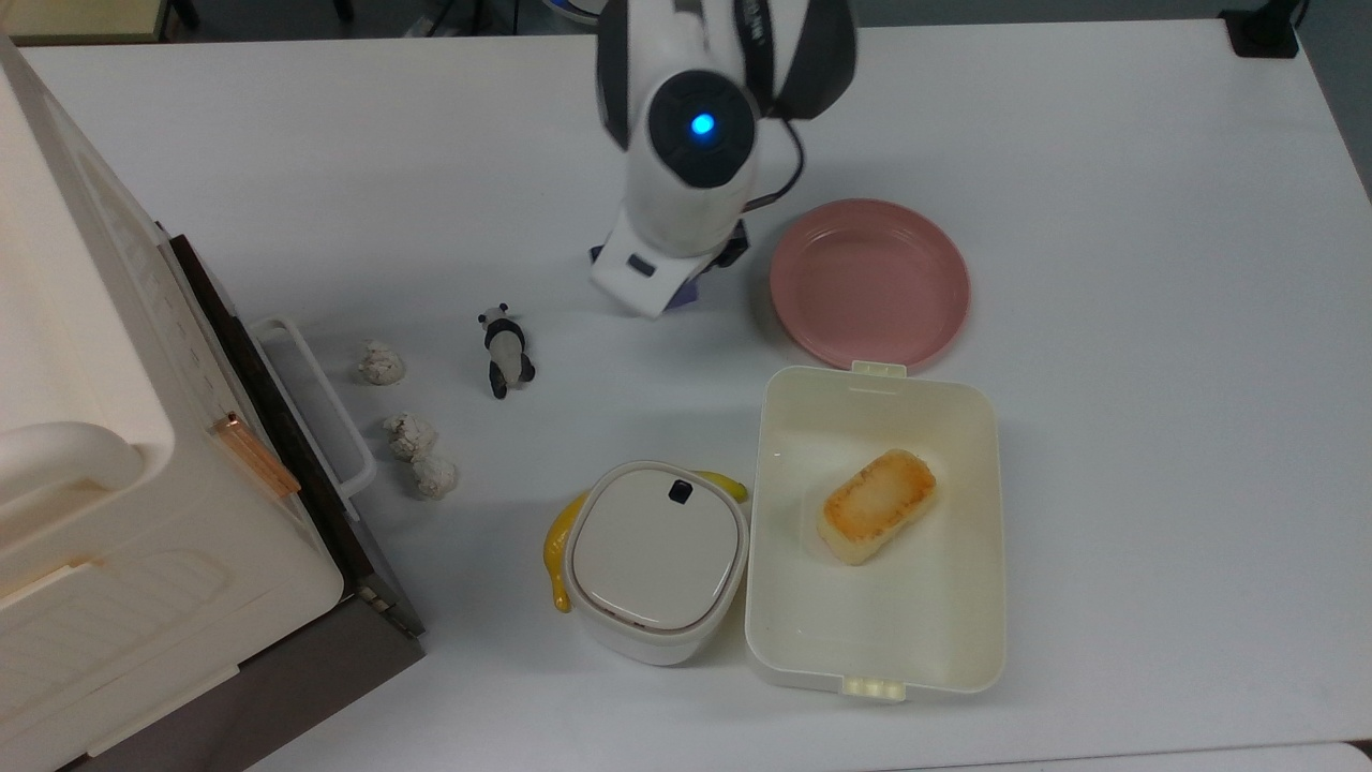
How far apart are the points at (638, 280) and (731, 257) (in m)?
0.17
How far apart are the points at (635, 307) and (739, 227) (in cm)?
16.8
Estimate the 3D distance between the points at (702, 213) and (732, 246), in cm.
22.7
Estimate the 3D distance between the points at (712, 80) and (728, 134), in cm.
3.4
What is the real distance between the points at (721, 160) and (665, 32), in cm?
9.9
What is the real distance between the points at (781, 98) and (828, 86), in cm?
3.2
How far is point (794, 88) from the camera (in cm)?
65.2
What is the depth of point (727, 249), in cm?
85.2
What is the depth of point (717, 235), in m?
0.69
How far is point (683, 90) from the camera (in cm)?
58.3
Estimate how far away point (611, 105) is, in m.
0.64
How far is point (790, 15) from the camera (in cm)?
63.2
